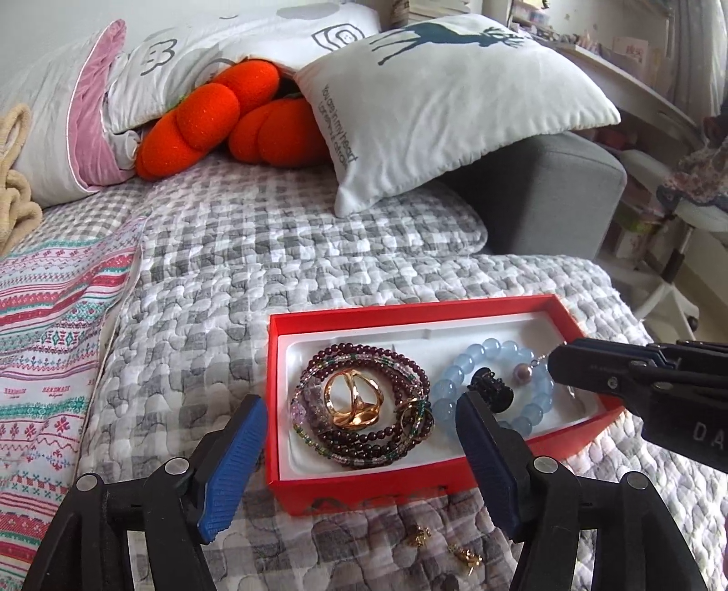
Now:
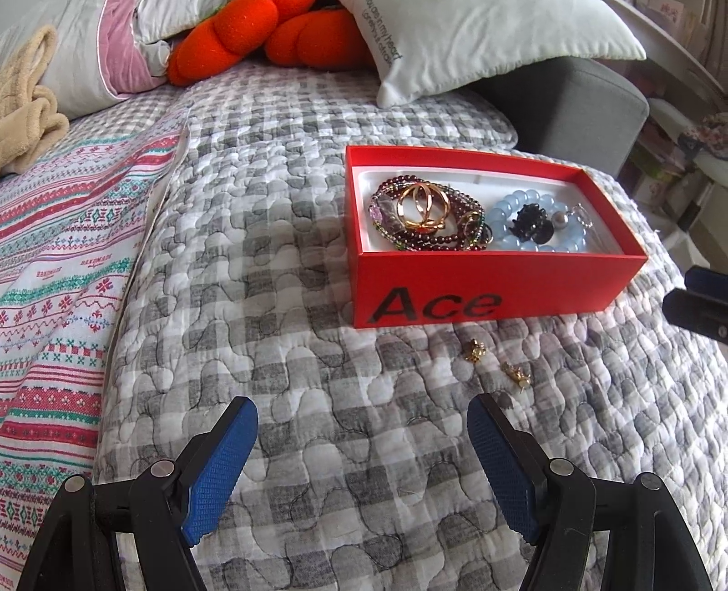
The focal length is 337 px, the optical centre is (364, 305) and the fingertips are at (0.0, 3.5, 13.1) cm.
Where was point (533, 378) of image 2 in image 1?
[485, 555]
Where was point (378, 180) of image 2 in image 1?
[309, 351]
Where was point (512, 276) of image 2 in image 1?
[454, 472]
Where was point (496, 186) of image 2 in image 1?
[450, 338]
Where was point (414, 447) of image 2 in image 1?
out of view
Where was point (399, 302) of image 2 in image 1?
[329, 504]
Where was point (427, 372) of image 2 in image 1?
[365, 563]
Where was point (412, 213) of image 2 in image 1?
[344, 395]
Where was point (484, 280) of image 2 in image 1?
[422, 481]
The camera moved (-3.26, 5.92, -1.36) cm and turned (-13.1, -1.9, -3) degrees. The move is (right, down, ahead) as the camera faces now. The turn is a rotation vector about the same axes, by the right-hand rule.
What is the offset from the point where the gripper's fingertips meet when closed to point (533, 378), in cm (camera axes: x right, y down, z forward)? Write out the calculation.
Match in image 1: (485, 555)
Lens distortion: too large to triangulate
Estimated depth ≈ 16.9 cm
Right of the camera ≈ 9.5 cm
Down from the camera ≈ 4.1 cm
Offset = (right, down, depth) − fingertips = (9.5, 4.1, 16.9) − (0.0, 3.5, 13.1) = (9.5, 0.6, 3.8) cm
Would closing now pinch that exact spot? no
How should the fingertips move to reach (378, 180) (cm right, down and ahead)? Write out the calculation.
Match in image 1: (309, 351)
Lens distortion: too large to triangulate
Estimated depth ≈ 19.3 cm
Right of the camera ≈ 0.8 cm
Down from the camera ≈ -7.6 cm
Offset = (right, down, depth) − fingertips = (0.8, -7.6, 19.3) − (0.0, 3.5, 13.1) = (0.8, -11.1, 6.2) cm
Would closing now pinch that exact spot? no
